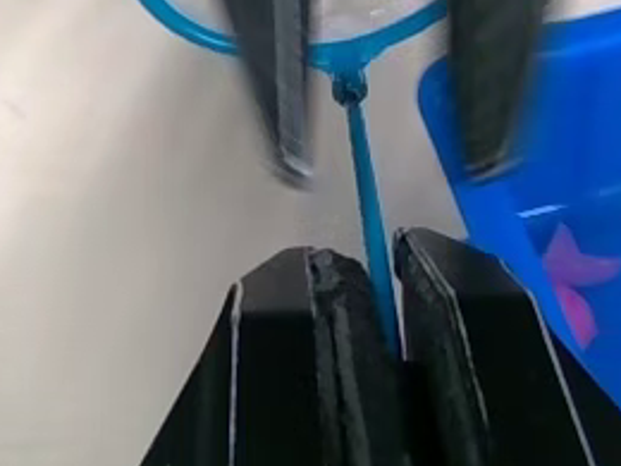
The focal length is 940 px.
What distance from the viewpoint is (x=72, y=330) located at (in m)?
0.27

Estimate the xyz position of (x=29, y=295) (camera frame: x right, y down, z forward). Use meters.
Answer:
(-0.084, 0.018, 0.279)

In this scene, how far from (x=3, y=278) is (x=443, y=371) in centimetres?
23.7

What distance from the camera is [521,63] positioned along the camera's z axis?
0.09 metres

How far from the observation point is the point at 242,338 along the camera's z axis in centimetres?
7.3

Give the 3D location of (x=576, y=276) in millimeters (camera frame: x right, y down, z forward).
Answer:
(67, 11, 237)

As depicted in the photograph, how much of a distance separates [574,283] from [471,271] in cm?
16.7

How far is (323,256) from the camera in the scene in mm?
83

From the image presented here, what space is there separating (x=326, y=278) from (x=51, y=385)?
201 millimetres

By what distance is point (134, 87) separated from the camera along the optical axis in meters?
0.32

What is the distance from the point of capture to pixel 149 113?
0.31 m

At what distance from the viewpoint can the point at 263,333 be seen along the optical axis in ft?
0.24

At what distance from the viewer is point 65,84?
12.76 inches

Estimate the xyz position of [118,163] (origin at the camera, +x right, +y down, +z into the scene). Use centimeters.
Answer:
(-6.2, -2.3, 30.2)

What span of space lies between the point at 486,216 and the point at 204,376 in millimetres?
123

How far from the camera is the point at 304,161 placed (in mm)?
95
